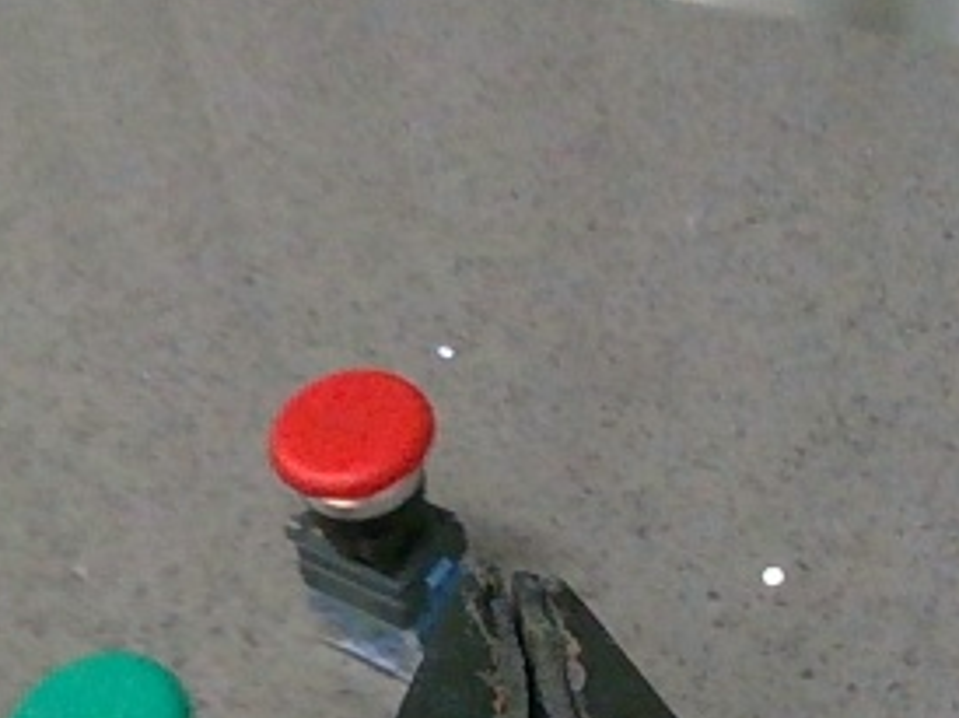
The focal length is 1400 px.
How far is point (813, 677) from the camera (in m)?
0.336
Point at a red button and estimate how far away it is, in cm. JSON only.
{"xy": [351, 436], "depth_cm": 31.6}
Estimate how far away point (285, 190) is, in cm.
53.5
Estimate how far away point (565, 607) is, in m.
0.092
